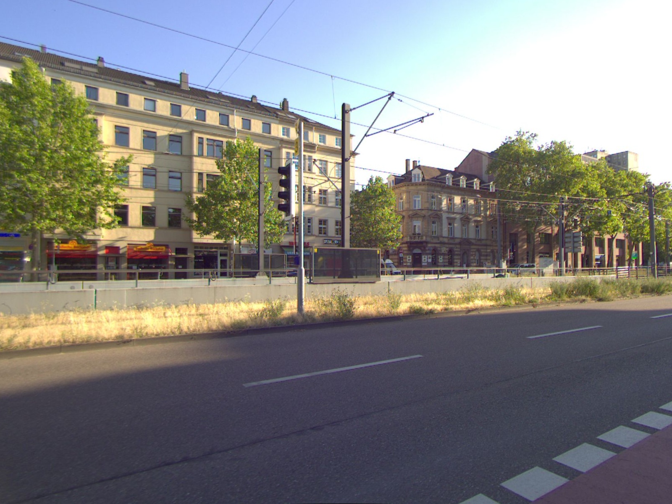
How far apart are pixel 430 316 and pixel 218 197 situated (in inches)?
1006

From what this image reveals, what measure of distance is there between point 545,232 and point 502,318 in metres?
77.0

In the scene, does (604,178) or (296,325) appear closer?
(296,325)

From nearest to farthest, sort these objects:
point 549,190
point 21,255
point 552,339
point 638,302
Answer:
point 552,339
point 638,302
point 21,255
point 549,190

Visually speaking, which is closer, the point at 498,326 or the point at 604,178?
the point at 498,326

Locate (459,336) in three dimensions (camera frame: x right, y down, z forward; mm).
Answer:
(2411, 1581, 7975)

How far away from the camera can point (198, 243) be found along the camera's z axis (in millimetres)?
41149

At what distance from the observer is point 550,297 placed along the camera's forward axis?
14669 millimetres

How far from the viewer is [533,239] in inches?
2951

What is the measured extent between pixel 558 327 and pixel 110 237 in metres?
37.2

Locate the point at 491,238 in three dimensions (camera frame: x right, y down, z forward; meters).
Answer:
(25.93, -2.12, 68.29)

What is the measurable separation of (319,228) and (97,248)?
73.8 feet

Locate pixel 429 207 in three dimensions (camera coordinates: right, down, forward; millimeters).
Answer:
(13810, -6330, 60629)

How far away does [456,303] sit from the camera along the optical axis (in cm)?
1208

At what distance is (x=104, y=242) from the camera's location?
36517mm

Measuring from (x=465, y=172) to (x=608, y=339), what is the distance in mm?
70064

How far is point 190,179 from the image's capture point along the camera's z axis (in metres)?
39.9

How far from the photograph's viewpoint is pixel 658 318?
34.5 ft

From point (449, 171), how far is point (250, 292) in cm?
5588

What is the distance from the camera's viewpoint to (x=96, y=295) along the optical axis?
10910mm

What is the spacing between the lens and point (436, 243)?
201ft

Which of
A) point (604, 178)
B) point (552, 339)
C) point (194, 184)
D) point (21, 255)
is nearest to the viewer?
point (552, 339)

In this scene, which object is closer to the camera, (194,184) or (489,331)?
(489,331)
